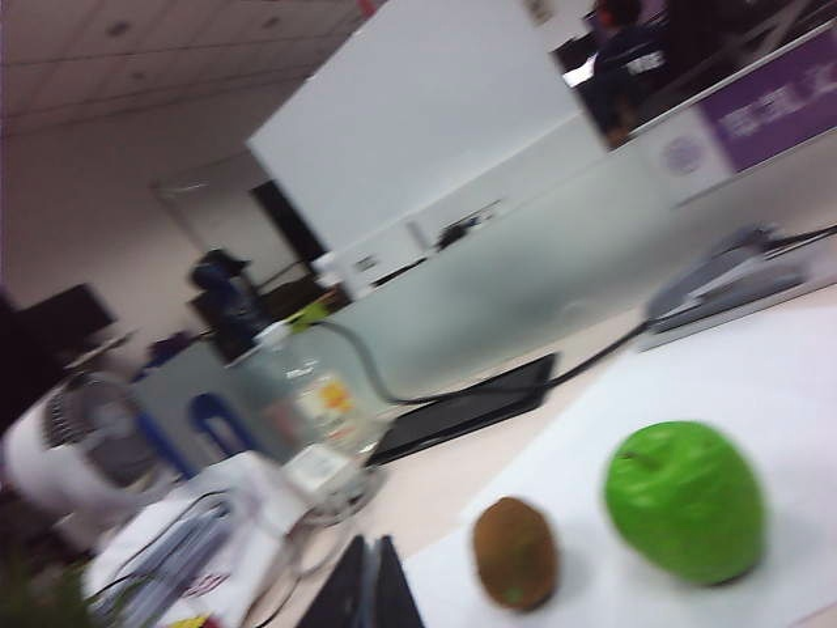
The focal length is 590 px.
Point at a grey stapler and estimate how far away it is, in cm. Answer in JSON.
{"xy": [753, 268], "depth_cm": 53.0}
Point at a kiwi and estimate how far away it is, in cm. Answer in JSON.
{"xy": [515, 552], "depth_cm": 35.9}
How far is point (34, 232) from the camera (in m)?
3.962
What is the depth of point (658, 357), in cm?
54.3
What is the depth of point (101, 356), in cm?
396.0
